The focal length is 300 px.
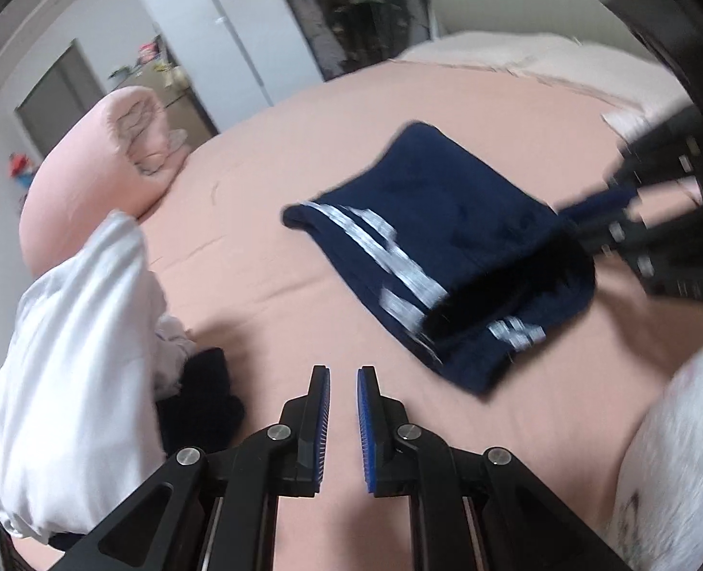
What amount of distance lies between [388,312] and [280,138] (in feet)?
2.056

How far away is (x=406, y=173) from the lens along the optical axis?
0.289 meters

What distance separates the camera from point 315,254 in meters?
0.294

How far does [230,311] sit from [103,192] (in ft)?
2.270

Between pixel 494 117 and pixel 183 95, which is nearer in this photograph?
pixel 494 117

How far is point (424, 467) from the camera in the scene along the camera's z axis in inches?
2.47

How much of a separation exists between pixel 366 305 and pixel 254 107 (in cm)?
203.5

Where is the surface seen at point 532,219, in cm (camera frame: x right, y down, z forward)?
(12.1, -4.5, 16.5)

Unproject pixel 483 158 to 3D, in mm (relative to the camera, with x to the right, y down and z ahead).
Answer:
(158, -153, 302)

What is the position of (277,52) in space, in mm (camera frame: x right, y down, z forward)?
(-472, -1559, 1454)

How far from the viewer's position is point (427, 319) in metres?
0.179

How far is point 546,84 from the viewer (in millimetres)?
413

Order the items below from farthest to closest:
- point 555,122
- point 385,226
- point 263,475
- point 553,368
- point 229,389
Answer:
point 555,122
point 385,226
point 229,389
point 553,368
point 263,475

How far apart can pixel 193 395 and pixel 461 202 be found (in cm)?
27.2

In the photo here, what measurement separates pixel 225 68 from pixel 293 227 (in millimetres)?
1873

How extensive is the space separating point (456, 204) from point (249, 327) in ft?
0.715

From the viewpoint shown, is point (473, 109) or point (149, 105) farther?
point (149, 105)

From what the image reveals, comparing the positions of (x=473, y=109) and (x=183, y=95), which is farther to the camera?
(x=183, y=95)

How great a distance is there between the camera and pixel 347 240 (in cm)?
25.8

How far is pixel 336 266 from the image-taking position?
0.865ft

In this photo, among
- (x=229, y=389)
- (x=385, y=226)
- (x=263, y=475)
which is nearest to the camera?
(x=263, y=475)

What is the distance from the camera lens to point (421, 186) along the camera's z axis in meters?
0.267

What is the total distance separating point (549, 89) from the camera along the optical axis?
39.3cm
